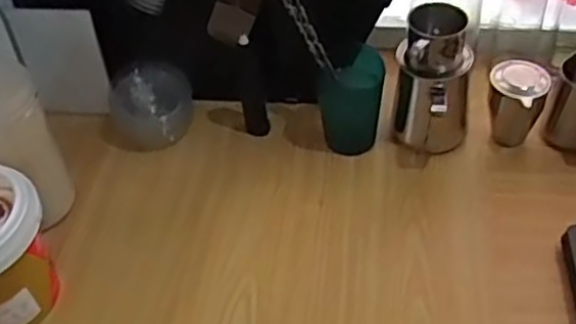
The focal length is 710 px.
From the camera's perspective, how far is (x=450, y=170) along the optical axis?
792mm

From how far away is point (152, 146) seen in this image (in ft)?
2.828

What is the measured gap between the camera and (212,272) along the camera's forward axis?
2.387ft

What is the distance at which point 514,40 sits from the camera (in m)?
0.905

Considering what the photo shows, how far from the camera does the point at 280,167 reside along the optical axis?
0.817 metres

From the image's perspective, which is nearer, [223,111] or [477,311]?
[477,311]

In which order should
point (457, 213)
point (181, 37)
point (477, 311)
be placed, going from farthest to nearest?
point (181, 37) > point (457, 213) > point (477, 311)

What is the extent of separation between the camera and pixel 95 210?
0.779m

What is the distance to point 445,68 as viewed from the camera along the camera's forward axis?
741 mm

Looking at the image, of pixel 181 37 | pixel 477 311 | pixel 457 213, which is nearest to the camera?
pixel 477 311

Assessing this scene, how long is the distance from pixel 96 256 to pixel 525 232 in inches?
17.25

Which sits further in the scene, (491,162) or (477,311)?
(491,162)

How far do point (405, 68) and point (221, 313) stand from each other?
310 mm

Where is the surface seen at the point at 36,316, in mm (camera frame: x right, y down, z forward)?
(-234, 144, 676)

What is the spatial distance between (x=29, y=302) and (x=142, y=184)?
193 millimetres

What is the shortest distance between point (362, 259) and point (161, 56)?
347 mm

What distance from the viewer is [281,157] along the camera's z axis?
2.717ft

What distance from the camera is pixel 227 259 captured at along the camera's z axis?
0.736 metres

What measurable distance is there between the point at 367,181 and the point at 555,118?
22.0cm

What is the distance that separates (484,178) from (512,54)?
22.2 cm

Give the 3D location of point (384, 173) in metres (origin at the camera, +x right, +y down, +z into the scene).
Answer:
(0.108, 0.013, 0.793)

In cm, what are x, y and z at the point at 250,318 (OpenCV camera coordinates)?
(-3.5, 14.8, 67.8)

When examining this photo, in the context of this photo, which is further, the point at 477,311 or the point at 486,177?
the point at 486,177
